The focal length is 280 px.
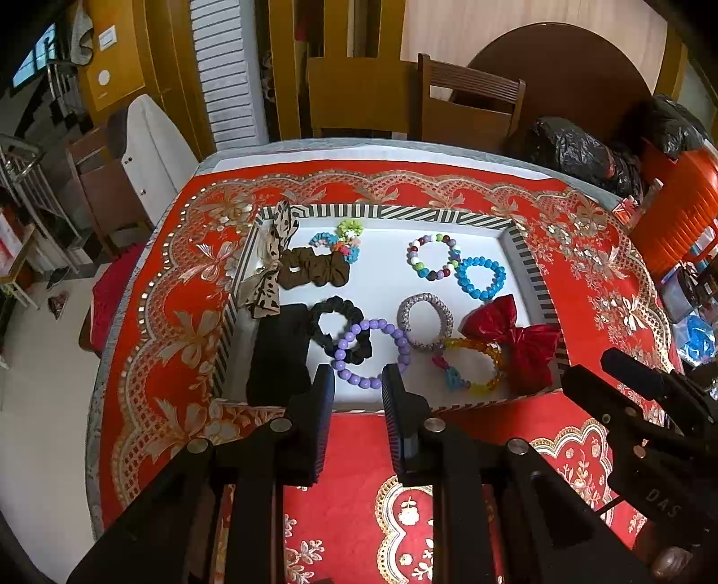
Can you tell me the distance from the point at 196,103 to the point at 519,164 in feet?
3.50

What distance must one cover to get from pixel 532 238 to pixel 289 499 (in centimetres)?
45.5

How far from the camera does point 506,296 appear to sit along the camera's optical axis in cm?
26.5

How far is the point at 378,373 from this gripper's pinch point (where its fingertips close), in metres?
0.12

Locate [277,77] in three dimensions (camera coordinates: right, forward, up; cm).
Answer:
(-28.0, 67.8, 76.5)

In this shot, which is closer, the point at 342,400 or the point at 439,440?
the point at 439,440

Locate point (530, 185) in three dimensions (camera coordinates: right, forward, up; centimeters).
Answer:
(35.2, 45.1, 23.9)

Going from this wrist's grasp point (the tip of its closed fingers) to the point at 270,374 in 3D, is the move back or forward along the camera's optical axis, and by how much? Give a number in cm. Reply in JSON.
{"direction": "forward", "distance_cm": 6.8}

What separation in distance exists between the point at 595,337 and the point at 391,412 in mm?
356

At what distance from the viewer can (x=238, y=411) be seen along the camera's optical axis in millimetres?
217

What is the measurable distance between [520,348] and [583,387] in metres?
0.14

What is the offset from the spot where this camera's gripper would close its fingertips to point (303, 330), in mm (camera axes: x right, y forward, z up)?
(-50, 112, 9)

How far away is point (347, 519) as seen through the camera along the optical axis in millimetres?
173

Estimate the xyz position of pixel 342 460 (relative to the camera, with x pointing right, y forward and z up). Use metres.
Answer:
(-0.014, 0.202, -0.131)

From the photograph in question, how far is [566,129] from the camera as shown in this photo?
54.6 cm

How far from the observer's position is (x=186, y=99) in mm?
648

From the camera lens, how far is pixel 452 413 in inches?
8.77

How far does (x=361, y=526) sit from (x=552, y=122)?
1031 mm

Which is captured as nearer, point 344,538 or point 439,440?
point 439,440

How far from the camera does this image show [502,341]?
24.9 cm

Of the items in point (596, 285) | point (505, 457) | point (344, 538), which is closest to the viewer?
point (505, 457)

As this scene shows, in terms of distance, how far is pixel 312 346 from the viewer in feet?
0.83

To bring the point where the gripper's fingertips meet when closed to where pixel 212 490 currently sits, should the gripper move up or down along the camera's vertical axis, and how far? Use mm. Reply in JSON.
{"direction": "down", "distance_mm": 17}

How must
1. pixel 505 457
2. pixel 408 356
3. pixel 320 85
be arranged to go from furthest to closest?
pixel 320 85, pixel 408 356, pixel 505 457

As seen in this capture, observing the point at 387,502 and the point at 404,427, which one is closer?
the point at 404,427

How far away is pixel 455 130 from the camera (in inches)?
29.24

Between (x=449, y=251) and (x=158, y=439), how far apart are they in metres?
0.39
